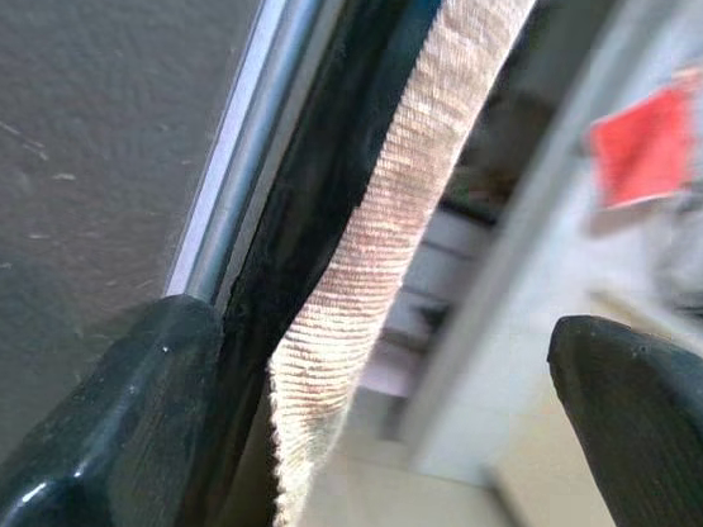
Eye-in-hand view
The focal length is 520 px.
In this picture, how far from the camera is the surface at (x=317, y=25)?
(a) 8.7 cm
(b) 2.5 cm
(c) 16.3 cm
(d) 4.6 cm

(a)

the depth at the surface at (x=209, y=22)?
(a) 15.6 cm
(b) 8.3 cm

(b)

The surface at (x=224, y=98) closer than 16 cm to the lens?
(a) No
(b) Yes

(b)

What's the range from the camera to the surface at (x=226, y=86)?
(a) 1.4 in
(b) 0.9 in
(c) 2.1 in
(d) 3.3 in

(d)

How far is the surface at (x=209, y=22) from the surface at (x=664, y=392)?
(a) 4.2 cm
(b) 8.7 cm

(b)

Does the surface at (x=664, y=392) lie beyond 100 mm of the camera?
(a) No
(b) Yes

(a)

